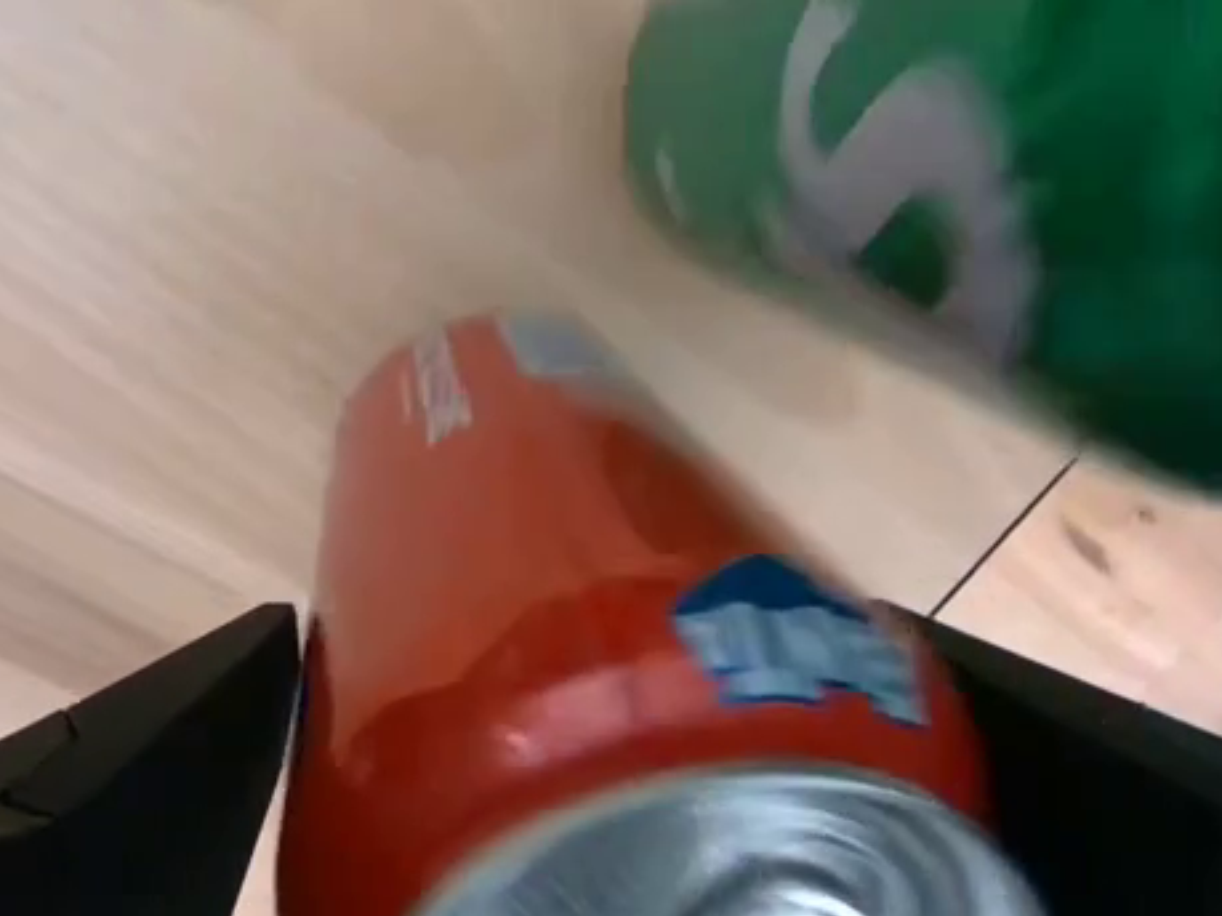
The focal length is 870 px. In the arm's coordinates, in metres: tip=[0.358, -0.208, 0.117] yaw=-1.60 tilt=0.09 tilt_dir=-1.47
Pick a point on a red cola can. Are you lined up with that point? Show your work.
Red cola can: pixel (640, 754)
Going straight down, the gripper lands at: (582, 633)
Offset right in the picture ≈ -0.004 m
Offset up in the picture ≈ 0.014 m (as if seen from straight overhead; perspective puts the point's pixel below the landing spot)
Picture right, in the arm's axes = (cos(yaw), sin(yaw)) = (cos(-1.60), sin(-1.60)) = (-0.029, -1.000)
Picture up, in the arm's axes = (-sin(yaw), cos(yaw)) = (1.000, -0.029)
Move = offset right × picture right + offset up × picture up = -0.004 × (-0.029, -1.000) + 0.014 × (1.000, -0.029) = (0.014, 0.004) m
New position = tip + move = (0.358, -0.208) + (0.014, 0.004) = (0.372, -0.204) m
Distance to move = √(0.014² + 0.004²) = 0.015 m
Lined up (within 0.02 m)? 0.015 < 0.02, so yes
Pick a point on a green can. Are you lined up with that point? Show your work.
Green can: pixel (1066, 163)
Going straight down, the gripper lands at: (582, 633)
Offset right in the picture ≈ 0.021 m
Offset up in the picture ≈ 0.056 m
Picture right, in the arm's axes = (cos(yaw), sin(yaw)) = (cos(-1.60), sin(-1.60)) = (-0.029, -1.000)
Picture up, in the arm's axes = (-sin(yaw), cos(yaw)) = (1.000, -0.029)
Move = offset right × picture right + offset up × picture up = 0.021 × (-0.029, -1.000) + 0.056 × (1.000, -0.029) = (0.055, -0.023) m
New position = tip + move = (0.358, -0.208) + (0.055, -0.023) = (0.413, -0.231) m
Distance to move = √(0.055² + (-0.023)²) = 0.060 m
Lined up (within 0.02 m)? 0.060 ≥ 0.02, so no
